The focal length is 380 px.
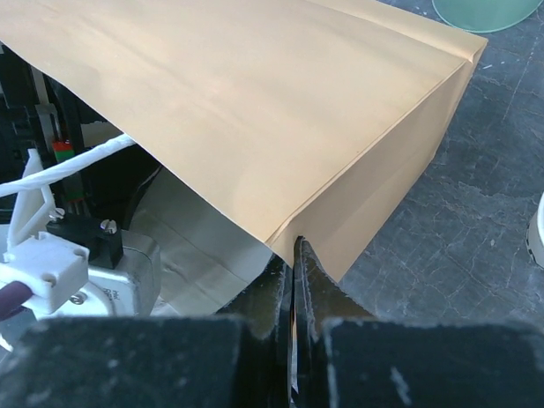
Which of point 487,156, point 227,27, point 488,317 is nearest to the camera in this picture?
point 227,27

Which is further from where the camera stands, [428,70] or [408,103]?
[428,70]

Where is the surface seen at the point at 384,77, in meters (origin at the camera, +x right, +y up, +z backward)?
(0.057, 0.064, -0.188)

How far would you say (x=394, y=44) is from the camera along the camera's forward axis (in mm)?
216

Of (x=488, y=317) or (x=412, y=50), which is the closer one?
(x=412, y=50)

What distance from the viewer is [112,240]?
0.477 feet

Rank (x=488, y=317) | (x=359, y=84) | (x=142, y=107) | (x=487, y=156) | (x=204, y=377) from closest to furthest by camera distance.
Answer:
1. (x=204, y=377)
2. (x=142, y=107)
3. (x=359, y=84)
4. (x=488, y=317)
5. (x=487, y=156)

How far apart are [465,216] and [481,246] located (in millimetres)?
29

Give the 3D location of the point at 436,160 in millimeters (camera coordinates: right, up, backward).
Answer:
(155, 41, -348)

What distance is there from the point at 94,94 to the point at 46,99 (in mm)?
35

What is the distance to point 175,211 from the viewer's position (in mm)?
283

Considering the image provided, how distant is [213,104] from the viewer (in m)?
0.159

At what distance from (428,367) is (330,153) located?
11.7 centimetres

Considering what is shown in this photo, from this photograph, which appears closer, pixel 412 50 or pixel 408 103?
pixel 408 103

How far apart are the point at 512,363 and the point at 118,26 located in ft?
0.726

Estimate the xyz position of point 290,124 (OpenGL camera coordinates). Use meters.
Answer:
(0.008, 0.032, -0.154)

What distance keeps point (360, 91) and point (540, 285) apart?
0.247m

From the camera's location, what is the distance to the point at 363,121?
0.523 ft

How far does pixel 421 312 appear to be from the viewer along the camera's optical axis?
330 mm

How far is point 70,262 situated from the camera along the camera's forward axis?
0.124 m

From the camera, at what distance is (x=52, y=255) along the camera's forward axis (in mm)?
124

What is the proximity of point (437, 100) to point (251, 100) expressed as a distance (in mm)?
103

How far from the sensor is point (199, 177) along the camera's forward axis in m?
0.127
